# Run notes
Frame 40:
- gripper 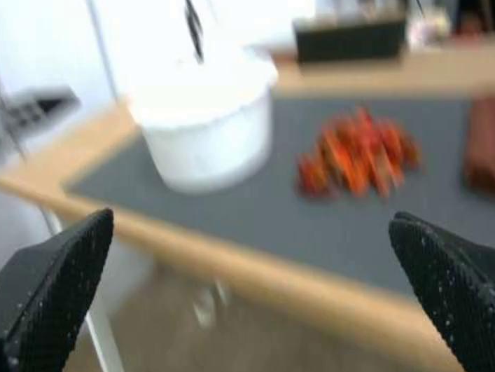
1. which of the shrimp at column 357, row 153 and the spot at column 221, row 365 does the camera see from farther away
the spot at column 221, row 365
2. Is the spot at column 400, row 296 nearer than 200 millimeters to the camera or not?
no
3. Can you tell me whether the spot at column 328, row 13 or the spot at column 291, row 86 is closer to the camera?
the spot at column 291, row 86
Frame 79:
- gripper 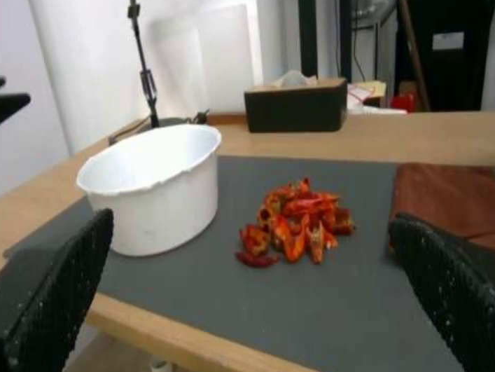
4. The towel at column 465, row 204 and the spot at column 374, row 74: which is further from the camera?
the spot at column 374, row 74
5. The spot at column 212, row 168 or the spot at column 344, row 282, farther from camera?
the spot at column 212, row 168
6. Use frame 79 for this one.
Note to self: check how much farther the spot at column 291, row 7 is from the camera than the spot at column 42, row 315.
979 millimeters
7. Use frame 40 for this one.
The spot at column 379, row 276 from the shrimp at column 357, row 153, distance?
176 millimeters
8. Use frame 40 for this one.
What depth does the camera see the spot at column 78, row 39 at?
1200 millimeters
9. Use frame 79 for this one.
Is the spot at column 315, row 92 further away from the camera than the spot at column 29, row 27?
no
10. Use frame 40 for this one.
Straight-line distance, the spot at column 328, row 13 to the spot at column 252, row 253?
738 millimeters
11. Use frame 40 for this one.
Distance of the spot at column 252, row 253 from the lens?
369 millimeters
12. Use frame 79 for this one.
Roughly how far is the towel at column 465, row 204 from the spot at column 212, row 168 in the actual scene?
342 millimeters
